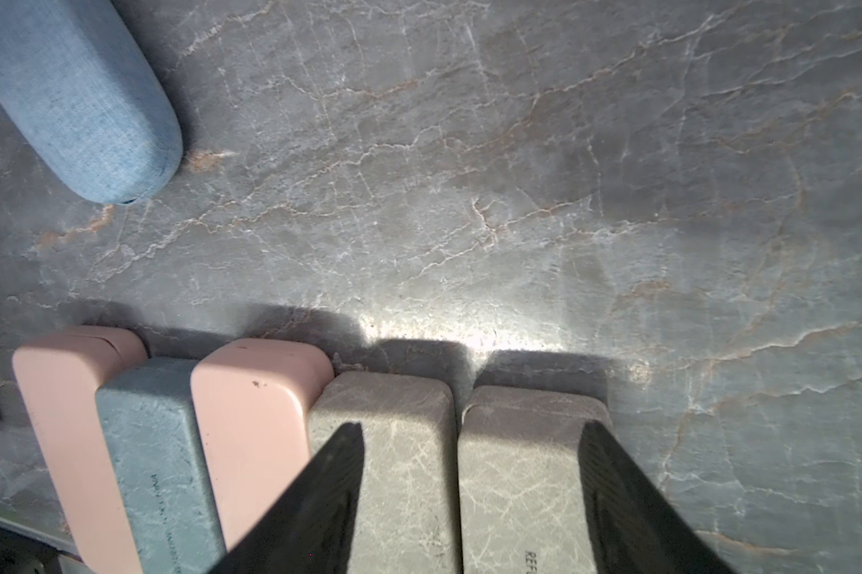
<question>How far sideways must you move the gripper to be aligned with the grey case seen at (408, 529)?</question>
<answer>27 mm left to line up with the grey case seen at (408, 529).</answer>
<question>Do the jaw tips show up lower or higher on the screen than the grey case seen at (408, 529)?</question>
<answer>The jaw tips are higher in the picture.</answer>
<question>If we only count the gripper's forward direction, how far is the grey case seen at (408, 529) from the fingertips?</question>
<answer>Something like 31 mm.</answer>
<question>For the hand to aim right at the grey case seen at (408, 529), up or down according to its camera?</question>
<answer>Head down to aim at the grey case seen at (408, 529).</answer>
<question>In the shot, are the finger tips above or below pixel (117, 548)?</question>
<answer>The finger tips appear above pixel (117, 548) in the shot.</answer>
